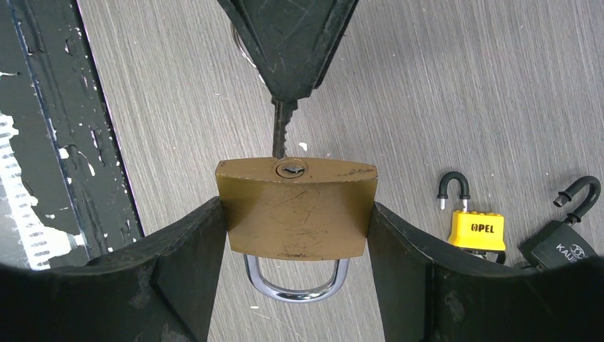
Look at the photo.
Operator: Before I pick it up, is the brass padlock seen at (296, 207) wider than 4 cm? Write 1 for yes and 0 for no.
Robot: 1
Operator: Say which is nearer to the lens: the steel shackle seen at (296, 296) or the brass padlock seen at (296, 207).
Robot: brass padlock
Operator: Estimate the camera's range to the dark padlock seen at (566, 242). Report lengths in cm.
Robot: 30.6
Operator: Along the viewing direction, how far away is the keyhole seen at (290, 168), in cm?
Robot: 12.9
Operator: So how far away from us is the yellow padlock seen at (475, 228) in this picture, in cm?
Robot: 30.6
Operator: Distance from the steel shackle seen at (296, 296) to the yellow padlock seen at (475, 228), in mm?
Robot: 218
